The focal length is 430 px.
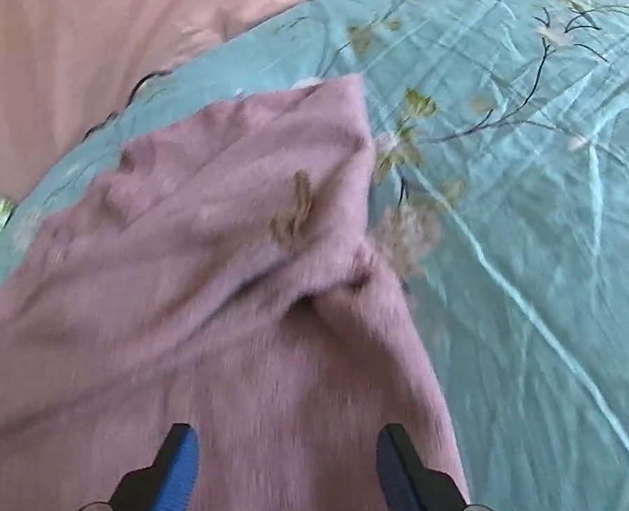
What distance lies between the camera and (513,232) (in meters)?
0.173

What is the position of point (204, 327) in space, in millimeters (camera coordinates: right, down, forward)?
(-59, 38, 220)

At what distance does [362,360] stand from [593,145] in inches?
6.12

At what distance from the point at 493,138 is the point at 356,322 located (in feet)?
0.424

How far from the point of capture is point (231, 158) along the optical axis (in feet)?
0.967

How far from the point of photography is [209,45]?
45.0 centimetres

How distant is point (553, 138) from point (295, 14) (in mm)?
305

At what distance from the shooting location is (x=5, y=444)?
25.5 centimetres

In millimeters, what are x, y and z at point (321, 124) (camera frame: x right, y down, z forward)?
(5, -87, 276)

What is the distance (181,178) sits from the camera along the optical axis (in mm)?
325

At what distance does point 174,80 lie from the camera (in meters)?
0.434

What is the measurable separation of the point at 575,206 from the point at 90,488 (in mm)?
287

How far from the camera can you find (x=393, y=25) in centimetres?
31.0

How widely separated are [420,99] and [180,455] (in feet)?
0.833

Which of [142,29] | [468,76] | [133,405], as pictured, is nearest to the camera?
[133,405]

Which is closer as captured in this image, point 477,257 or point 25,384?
point 477,257

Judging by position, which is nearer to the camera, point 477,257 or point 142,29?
point 477,257

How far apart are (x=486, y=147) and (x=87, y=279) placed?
297 millimetres

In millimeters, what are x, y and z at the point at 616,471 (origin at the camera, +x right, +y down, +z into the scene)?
(93, 59, 92)

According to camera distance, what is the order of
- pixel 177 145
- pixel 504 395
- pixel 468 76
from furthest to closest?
1. pixel 177 145
2. pixel 468 76
3. pixel 504 395

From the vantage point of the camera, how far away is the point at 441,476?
0.082m

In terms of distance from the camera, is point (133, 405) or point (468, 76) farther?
point (468, 76)

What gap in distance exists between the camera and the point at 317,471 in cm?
15.1
